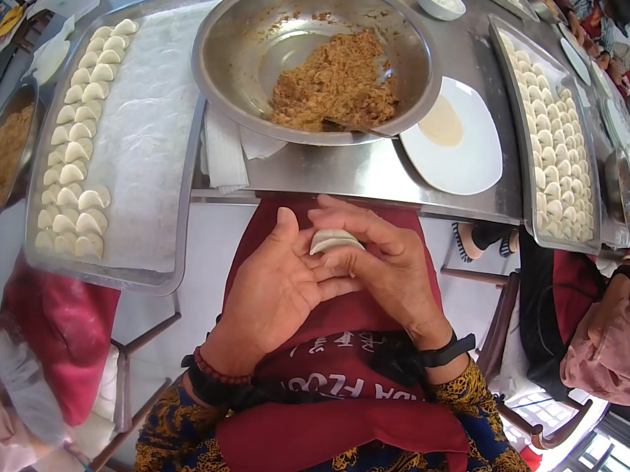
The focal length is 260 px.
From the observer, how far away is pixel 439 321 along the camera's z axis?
0.763 feet

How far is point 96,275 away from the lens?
9.36 inches

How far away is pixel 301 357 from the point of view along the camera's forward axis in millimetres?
291

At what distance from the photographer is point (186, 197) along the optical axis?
25.0cm

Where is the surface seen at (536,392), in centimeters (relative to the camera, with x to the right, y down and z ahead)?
(67.8, 45.7, 46.6)

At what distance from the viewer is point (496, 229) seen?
726 millimetres

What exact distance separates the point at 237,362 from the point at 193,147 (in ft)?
0.736

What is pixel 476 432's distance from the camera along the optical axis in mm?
184

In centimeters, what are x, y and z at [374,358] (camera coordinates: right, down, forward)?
(6.6, 13.3, 25.9)

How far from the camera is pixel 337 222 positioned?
220mm

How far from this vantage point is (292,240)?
219 millimetres

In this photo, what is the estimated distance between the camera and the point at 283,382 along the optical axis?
10.63 inches

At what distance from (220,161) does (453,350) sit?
1.078 feet

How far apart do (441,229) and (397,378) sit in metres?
0.860

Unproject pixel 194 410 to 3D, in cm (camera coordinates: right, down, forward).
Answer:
(-12.1, 17.7, 20.3)
